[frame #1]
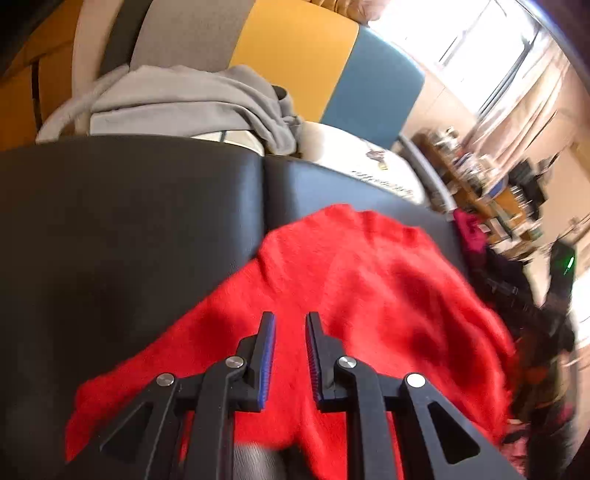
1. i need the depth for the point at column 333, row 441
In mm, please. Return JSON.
{"result_mm": 138}
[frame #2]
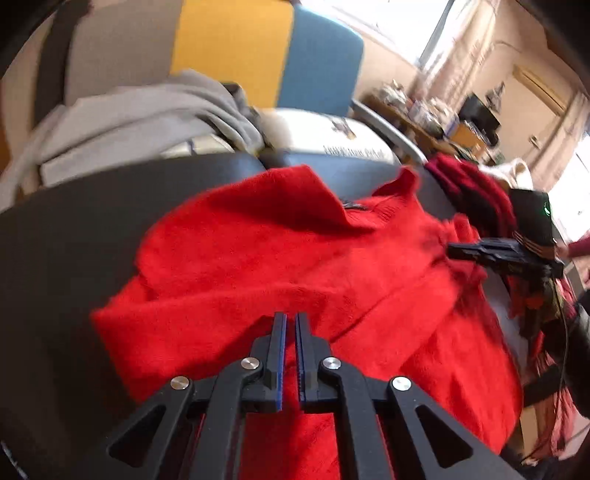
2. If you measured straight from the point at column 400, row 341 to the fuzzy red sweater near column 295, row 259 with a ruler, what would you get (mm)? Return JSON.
{"result_mm": 108}
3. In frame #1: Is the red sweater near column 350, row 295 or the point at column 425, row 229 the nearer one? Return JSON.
{"result": "red sweater near column 350, row 295"}
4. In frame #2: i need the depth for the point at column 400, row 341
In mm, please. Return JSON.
{"result_mm": 156}
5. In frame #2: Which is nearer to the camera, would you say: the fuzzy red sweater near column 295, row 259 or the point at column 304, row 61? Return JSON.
{"result": "fuzzy red sweater near column 295, row 259"}
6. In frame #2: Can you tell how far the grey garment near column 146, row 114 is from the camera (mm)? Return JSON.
{"result_mm": 355}
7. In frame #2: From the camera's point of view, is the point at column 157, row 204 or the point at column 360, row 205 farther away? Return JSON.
{"result": "point at column 360, row 205"}
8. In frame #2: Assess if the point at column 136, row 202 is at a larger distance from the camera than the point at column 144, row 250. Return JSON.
{"result": true}
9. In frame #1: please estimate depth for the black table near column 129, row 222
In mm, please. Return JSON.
{"result_mm": 189}
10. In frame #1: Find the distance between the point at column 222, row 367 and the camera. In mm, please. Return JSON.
{"result_mm": 75}
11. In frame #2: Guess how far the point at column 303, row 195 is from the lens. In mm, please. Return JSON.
{"result_mm": 184}
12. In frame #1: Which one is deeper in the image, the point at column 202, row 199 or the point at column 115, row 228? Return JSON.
{"result": "point at column 202, row 199"}
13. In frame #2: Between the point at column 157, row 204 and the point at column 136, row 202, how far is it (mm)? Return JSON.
{"result_mm": 26}
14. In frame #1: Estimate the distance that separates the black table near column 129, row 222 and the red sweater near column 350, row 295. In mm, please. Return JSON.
{"result_mm": 240}
